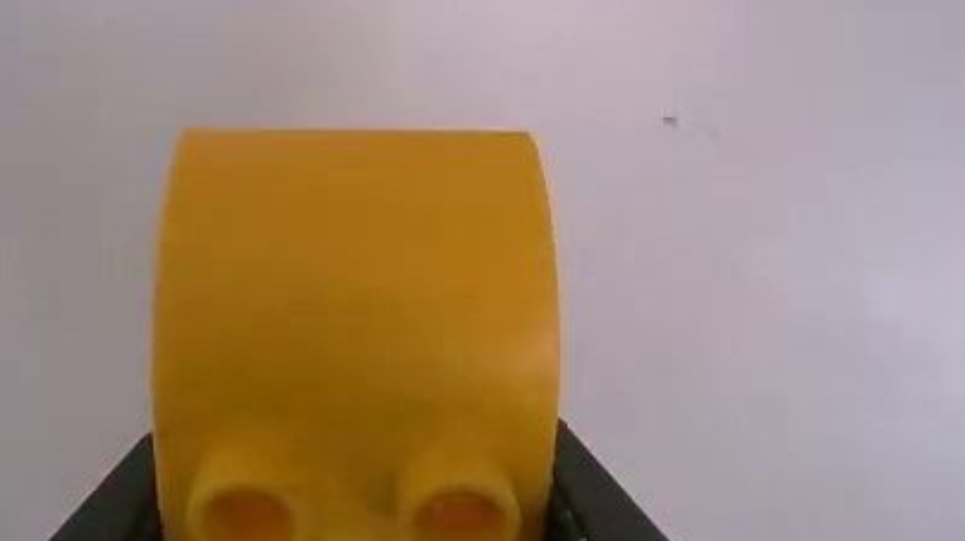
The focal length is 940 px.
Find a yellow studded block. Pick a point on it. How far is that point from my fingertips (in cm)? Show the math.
Where the fingertips would meet: pixel (353, 475), depth: about 9.5 cm
Yellow studded block: pixel (357, 300), depth: about 7.5 cm
Forward = object depth - fingertip depth = 7.5 - 9.5 = -2.0 cm
Right of the fingertips: about 0.0 cm
Down from the fingertips: about -2.1 cm
Distance = sqrt(forward^2 + right^2 + down^2) = sqrt((-2.0)^2 + 0.0^2 + (-2.1)^2) = 2.9 cm
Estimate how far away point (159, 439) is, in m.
0.075
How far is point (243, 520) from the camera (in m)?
0.075
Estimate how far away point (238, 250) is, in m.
0.077
